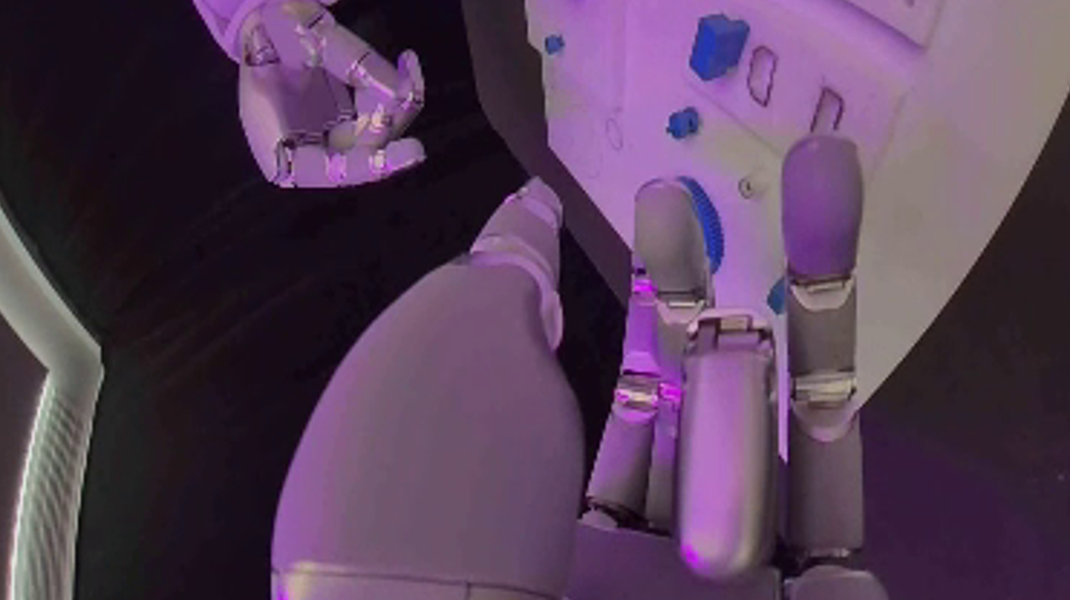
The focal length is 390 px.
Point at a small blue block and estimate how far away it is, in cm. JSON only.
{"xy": [722, 38], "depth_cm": 14.4}
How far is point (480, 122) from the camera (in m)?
1.147
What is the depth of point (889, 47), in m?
0.101
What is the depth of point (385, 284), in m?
0.892
